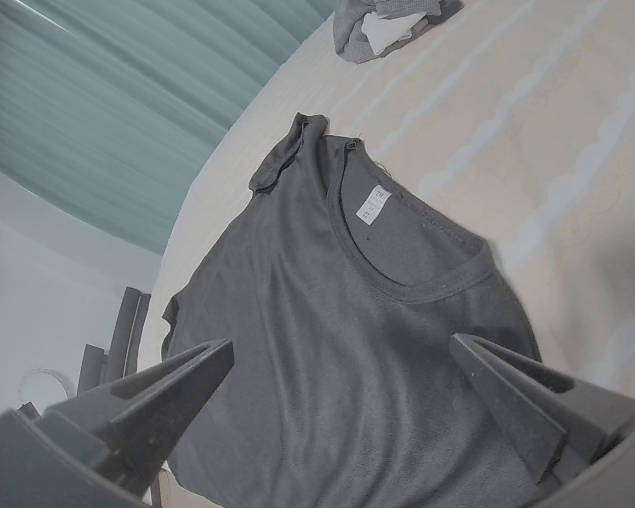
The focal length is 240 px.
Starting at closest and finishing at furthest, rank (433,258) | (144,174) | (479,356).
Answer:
(479,356) < (433,258) < (144,174)

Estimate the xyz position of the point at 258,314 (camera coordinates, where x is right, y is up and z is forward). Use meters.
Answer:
(-0.064, -0.066, 0.256)

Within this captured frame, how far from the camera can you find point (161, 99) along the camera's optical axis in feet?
3.994

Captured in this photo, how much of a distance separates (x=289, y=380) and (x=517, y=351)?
0.539ft

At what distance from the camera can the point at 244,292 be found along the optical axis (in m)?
0.296

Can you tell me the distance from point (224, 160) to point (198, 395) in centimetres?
92.0

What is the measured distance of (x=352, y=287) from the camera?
0.588 feet

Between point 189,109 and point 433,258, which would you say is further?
point 189,109

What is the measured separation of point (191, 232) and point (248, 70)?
3.737 feet

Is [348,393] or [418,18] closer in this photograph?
[348,393]

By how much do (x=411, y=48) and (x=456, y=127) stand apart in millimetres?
187

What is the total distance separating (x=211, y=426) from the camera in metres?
0.252

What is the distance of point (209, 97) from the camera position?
128.4cm

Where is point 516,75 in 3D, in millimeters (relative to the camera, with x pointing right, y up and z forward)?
(158, 138, 118)

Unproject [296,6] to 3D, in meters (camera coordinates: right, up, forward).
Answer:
(-0.150, 1.385, 0.920)

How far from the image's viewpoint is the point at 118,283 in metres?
1.935

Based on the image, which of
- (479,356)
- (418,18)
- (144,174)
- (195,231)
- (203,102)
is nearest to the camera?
(479,356)

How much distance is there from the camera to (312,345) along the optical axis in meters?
0.185

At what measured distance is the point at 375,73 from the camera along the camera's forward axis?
10.56 inches

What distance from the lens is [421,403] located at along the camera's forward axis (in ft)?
0.361

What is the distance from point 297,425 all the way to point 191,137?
1.848 meters

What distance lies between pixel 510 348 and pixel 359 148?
214 mm

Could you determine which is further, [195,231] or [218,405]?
[195,231]
